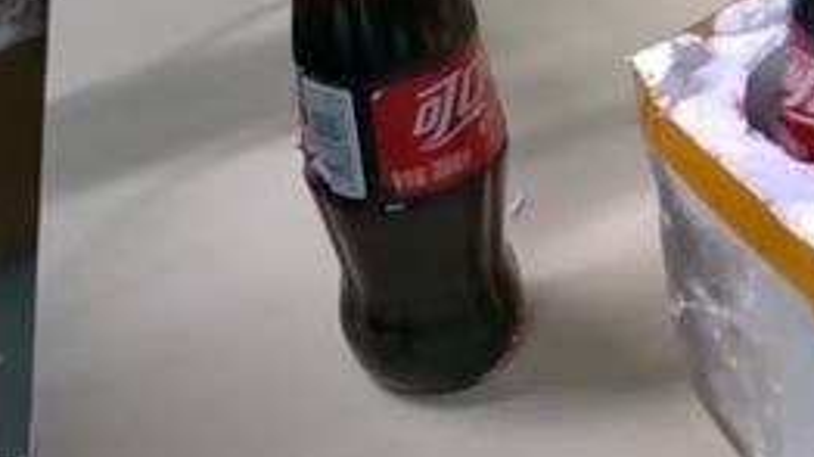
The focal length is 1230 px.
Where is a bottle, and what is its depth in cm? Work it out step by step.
Location: (396, 88)
Edges: (301, 69), (483, 50)
Size in pixels = sqrt((483 - 301)**2 + (69 - 50)**2) = 183 px
Physical size ~ 4.7 cm
Distance = focal length * physical size / size in pixels = 1230 * 4.7 / 183 = 31.6 cm
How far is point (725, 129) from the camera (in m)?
0.266
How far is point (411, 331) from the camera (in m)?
0.364
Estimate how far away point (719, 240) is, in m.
0.278
